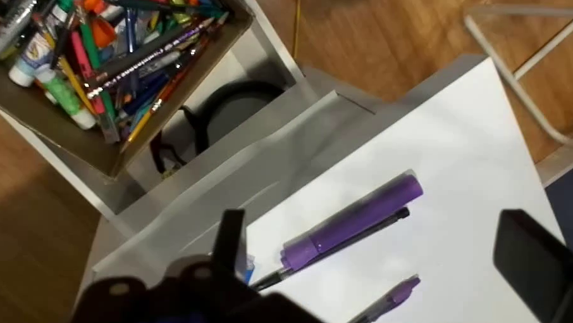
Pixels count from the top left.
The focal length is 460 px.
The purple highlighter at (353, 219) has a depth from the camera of 35.5 cm.
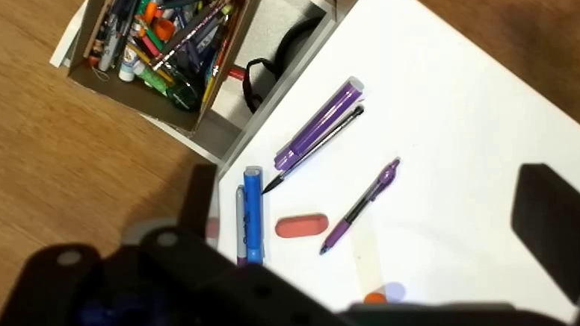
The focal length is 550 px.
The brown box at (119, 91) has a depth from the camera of 79.0 cm.
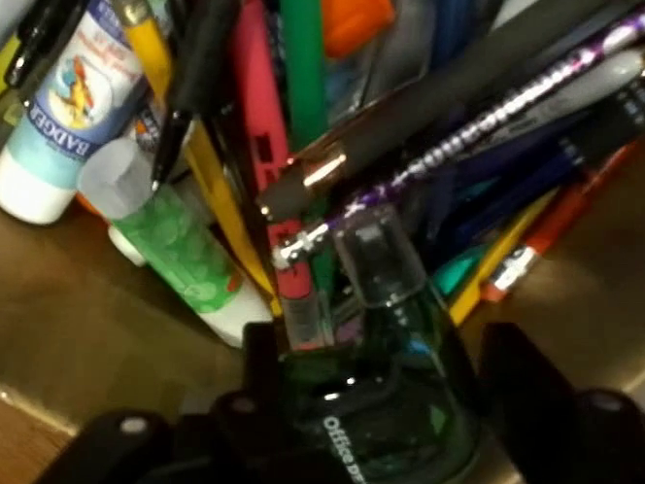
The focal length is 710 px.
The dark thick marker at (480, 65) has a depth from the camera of 16.7 cm.
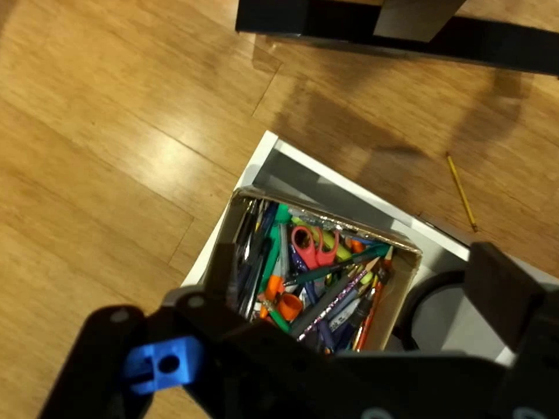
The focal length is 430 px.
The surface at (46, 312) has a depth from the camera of 109.0 cm.
